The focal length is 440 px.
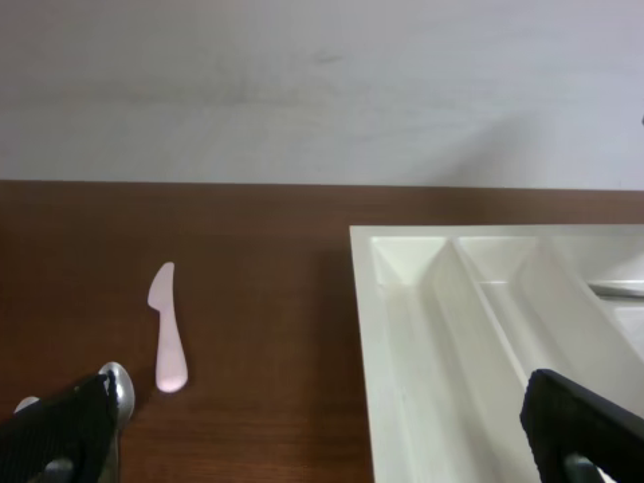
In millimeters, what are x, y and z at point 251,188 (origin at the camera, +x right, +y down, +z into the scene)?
(-99, -75, 615)

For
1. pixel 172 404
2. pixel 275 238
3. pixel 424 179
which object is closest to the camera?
pixel 172 404

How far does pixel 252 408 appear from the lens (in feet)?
0.965

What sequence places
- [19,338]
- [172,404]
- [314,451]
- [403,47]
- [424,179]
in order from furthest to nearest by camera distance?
[424,179], [403,47], [19,338], [172,404], [314,451]

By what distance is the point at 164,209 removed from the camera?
561mm

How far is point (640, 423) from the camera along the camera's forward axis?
0.068 meters

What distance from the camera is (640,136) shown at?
0.564 meters

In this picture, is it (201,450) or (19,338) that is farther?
(19,338)

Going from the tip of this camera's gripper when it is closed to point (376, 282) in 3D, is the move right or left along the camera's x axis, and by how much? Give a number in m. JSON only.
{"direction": "right", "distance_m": 0.043}

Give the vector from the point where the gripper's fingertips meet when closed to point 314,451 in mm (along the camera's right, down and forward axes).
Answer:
(-4, 95, 171)

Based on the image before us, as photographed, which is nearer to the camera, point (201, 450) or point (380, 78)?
point (201, 450)

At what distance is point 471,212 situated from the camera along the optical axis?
542 millimetres

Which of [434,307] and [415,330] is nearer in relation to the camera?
[415,330]

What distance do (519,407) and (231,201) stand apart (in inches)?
16.52

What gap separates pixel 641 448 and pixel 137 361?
334 millimetres

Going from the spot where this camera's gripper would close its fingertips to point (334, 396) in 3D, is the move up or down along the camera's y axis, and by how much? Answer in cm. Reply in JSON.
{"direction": "down", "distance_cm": 7.4}

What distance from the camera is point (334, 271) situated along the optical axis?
43.5cm

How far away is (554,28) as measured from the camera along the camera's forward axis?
514mm

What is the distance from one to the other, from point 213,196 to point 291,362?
0.329m

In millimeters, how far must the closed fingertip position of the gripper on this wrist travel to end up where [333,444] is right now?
198

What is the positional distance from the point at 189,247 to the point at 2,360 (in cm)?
19.6

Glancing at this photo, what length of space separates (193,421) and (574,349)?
0.924 ft

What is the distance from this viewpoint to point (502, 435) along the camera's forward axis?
280 mm

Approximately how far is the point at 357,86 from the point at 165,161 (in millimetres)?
287

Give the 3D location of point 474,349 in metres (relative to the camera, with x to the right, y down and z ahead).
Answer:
(0.118, 0.084, 0.337)

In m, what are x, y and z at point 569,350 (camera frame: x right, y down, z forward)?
(0.190, 0.084, 0.331)

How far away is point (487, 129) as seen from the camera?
0.572 metres
